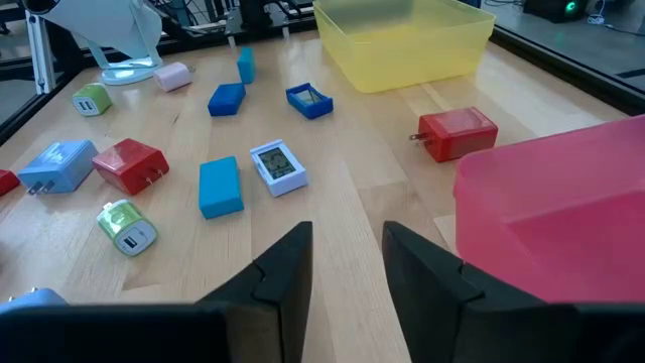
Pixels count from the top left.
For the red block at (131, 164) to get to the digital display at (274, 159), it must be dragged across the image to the right.
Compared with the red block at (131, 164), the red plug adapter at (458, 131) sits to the right in the photo.
